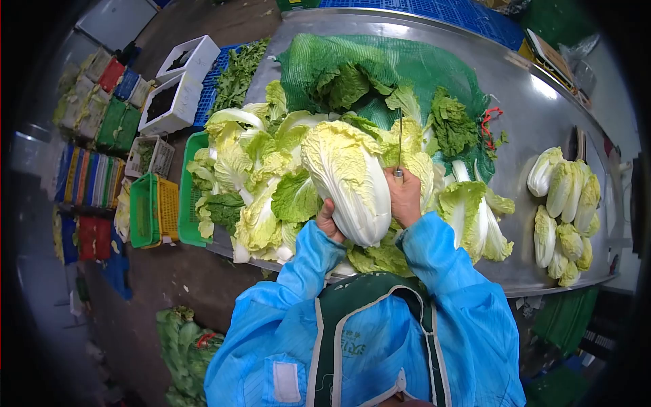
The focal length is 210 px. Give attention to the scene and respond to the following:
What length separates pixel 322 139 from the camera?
0.322 m

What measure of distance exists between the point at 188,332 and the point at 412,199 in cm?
160.9

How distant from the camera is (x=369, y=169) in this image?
11.90 inches

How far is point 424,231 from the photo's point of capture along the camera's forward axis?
320 mm

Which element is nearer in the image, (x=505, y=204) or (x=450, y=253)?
(x=450, y=253)

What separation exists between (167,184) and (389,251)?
1.622m

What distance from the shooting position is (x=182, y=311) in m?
1.249

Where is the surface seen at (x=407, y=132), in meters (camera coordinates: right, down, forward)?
(0.214, -0.197, 0.511)

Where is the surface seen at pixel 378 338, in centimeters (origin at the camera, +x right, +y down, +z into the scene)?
(5.6, 14.9, 19.4)

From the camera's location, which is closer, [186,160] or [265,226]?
[265,226]

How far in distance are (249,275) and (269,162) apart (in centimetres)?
107.3

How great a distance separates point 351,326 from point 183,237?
974 mm

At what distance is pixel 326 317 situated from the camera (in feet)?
0.827

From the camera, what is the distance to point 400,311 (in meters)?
0.262

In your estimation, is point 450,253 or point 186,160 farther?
point 186,160

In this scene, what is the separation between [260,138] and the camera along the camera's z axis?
0.537 meters

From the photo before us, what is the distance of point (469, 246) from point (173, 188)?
75.47 inches

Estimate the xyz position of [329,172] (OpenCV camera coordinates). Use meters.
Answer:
(0.002, -0.050, 0.316)

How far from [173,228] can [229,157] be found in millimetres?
1268

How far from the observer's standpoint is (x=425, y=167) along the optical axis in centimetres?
44.3

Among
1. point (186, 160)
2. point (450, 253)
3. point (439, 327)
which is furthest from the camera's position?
point (186, 160)

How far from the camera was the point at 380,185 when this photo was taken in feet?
1.031

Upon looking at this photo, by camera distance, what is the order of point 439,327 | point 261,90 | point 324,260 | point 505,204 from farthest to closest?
1. point 261,90
2. point 505,204
3. point 324,260
4. point 439,327
